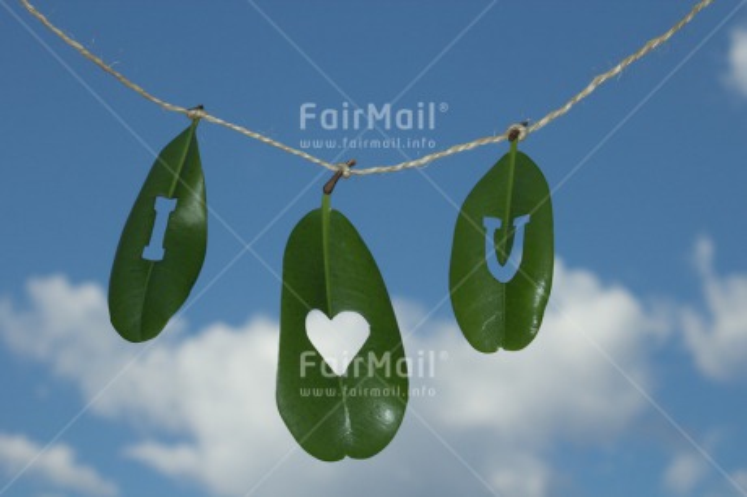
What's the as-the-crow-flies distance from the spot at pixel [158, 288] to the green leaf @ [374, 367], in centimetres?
around 9.2 centimeters
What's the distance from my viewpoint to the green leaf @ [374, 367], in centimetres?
around 52.8 centimeters
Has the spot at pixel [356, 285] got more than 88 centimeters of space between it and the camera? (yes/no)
no
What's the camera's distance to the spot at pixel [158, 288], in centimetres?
around 55.1 centimeters
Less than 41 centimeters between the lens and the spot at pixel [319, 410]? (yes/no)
no
